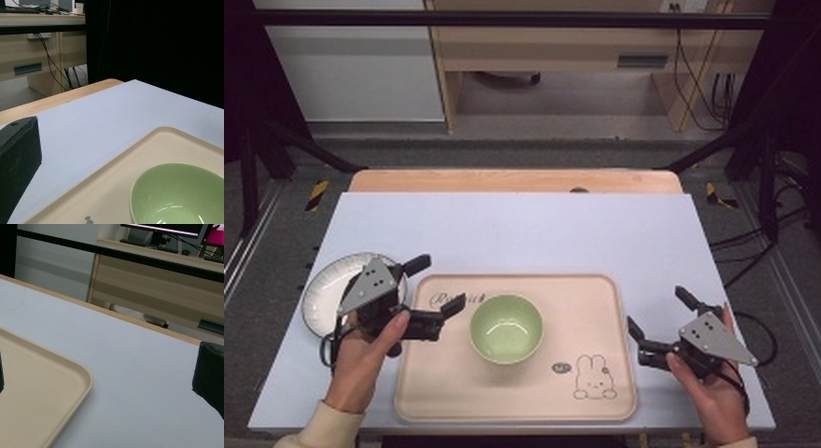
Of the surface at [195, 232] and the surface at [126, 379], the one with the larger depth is the surface at [195, 232].
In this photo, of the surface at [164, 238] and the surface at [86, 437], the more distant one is the surface at [164, 238].
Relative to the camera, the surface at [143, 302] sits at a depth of 1.4 m.
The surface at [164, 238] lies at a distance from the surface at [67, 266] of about 0.8 m.
